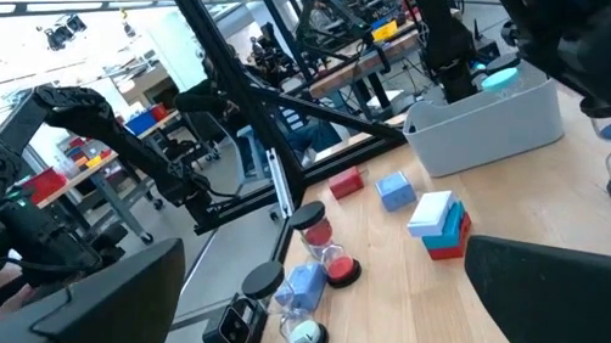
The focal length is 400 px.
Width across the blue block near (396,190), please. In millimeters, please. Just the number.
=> 42
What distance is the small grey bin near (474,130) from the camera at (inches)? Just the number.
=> 20.5
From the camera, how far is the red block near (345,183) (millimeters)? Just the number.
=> 694
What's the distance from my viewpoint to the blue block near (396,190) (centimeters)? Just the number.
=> 56.1
